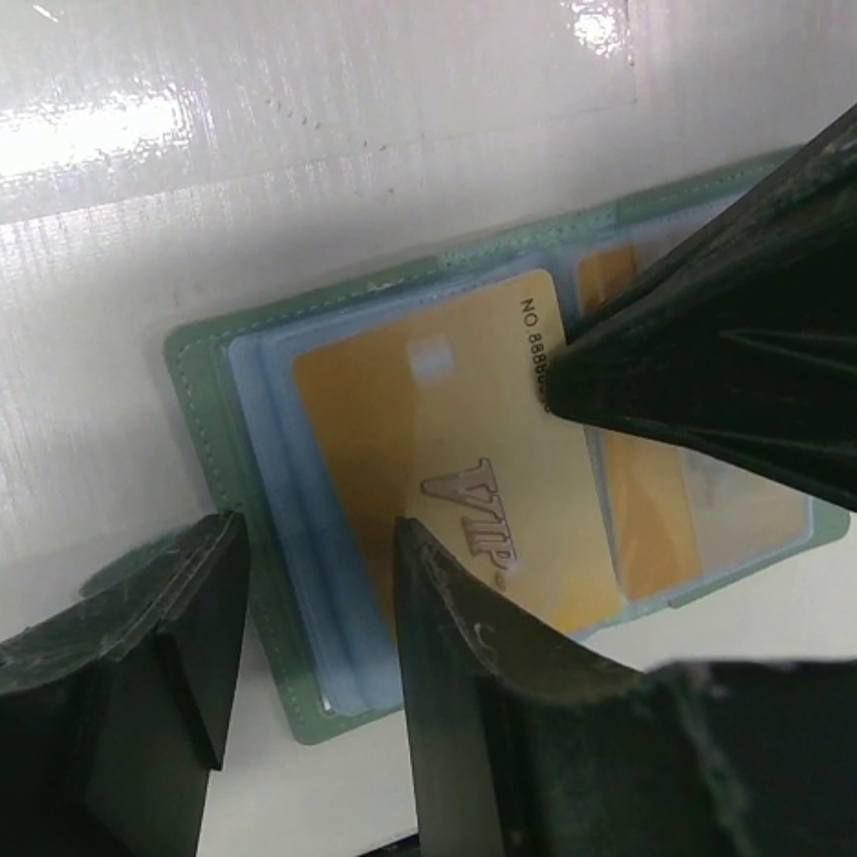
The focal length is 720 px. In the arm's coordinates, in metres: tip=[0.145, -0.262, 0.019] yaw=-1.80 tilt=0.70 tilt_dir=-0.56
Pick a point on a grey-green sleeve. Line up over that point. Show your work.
Grey-green sleeve: at (204, 423)
Spot straight below the gripper: (311, 517)
Gap right in the picture ≈ -0.021 m
Gap up in the picture ≈ 0.022 m
Picture right, in the arm's axes = (cos(yaw), sin(yaw)) = (cos(-1.80), sin(-1.80)) = (-0.227, -0.974)
Picture up, in the arm's axes = (-sin(yaw), cos(yaw)) = (0.974, -0.227)
Move = gap right × picture right + gap up × picture up = -0.021 × (-0.227, -0.974) + 0.022 × (0.974, -0.227) = (0.026, 0.015) m
New position = tip + move = (0.145, -0.262) + (0.026, 0.015) = (0.171, -0.247) m
Length of the move = √(0.026² + 0.015²) = 0.030 m
Lined up before the move (within 0.02 m)? 0.030 ≥ 0.02, so no
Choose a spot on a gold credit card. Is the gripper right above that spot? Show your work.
Gold credit card: at (451, 451)
Spot straight below the gripper: (311, 517)
Gap right in the picture ≈ 0.032 m
Gap up in the picture ≈ 0.014 m
Picture right, in the arm's axes = (cos(yaw), sin(yaw)) = (cos(-1.80), sin(-1.80)) = (-0.227, -0.974)
Picture up, in the arm's axes = (-sin(yaw), cos(yaw)) = (0.974, -0.227)
Move = gap right × picture right + gap up × picture up = 0.032 × (-0.227, -0.974) + 0.014 × (0.974, -0.227) = (0.006, -0.034) m
New position = tip + move = (0.145, -0.262) + (0.006, -0.034) = (0.151, -0.296) m
Length of the move = √(0.006² + (-0.034)²) = 0.035 m
Lined up (within 0.02 m)? 0.035 ≥ 0.02, so no
